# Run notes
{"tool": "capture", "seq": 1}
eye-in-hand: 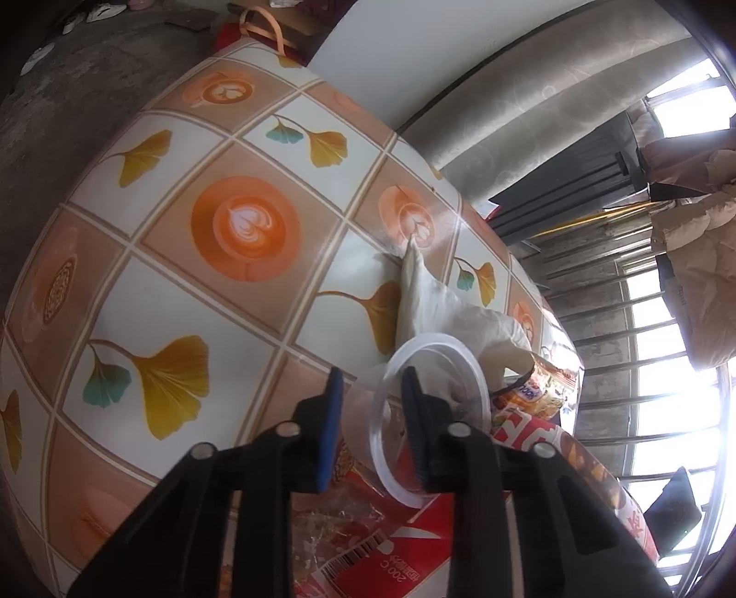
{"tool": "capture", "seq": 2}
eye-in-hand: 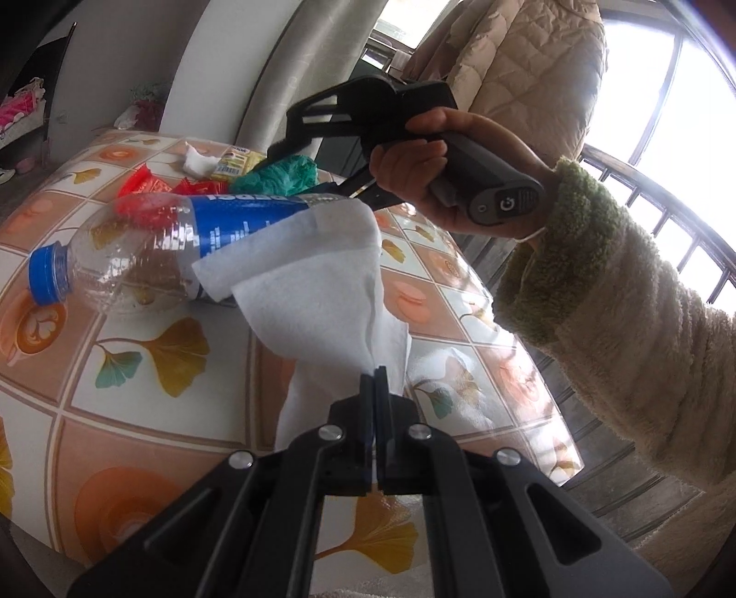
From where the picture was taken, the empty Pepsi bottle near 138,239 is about 4.0 in away.
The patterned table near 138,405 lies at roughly 3.7 in from the camera.
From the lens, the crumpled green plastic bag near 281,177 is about 10.2 in away.
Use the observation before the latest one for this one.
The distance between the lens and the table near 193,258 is 4.9 in.
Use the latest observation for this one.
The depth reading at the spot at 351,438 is 3.1 in.
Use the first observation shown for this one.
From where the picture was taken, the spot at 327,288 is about 6.7 in away.
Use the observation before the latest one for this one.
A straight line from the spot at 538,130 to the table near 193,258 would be 27.8 in long.
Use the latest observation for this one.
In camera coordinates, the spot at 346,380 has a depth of 4.8 in.
